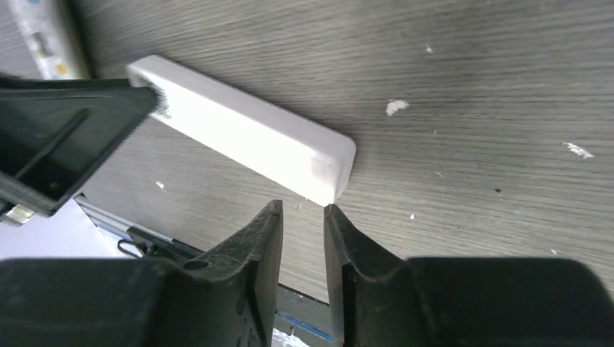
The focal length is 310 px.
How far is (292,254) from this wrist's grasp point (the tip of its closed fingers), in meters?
0.124

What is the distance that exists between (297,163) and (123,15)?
15.5 cm

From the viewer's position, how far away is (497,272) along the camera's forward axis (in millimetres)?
34

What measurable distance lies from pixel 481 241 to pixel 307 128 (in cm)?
10.1

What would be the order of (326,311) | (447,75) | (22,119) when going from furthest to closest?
(326,311) → (22,119) → (447,75)

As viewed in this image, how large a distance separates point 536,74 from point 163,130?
249mm

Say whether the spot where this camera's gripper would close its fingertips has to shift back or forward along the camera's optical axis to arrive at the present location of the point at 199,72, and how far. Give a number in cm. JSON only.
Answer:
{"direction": "forward", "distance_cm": 4.2}

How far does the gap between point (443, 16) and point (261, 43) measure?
84 mm

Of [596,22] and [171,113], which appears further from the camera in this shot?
[171,113]

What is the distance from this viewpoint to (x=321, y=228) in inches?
8.58

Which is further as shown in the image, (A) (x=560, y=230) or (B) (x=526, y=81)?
(A) (x=560, y=230)

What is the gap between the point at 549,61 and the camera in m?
0.097

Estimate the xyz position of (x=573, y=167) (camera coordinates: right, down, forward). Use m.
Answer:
(0.095, -0.003, 0.111)

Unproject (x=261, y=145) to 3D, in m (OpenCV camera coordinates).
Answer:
(-0.025, -0.015, 0.162)

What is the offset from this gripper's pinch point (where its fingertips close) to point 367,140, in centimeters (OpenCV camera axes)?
(3.2, -3.4, 0.4)

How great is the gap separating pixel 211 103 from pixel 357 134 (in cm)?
8.0

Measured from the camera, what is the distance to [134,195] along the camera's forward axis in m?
0.402

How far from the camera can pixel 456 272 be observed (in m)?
0.034

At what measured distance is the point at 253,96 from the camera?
0.178 metres

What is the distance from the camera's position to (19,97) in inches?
6.13

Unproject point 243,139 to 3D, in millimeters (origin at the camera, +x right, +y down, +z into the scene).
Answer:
(-35, -19, 169)

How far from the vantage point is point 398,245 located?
18.5 cm

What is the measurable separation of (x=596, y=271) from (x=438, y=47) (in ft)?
0.374

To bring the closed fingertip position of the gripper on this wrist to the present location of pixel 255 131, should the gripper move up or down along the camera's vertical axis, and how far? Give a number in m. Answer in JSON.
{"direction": "up", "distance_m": 0.039}

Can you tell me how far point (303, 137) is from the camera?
0.493 feet

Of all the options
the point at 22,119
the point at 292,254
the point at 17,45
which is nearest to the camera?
the point at 22,119

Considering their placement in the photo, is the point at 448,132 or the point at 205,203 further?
the point at 205,203
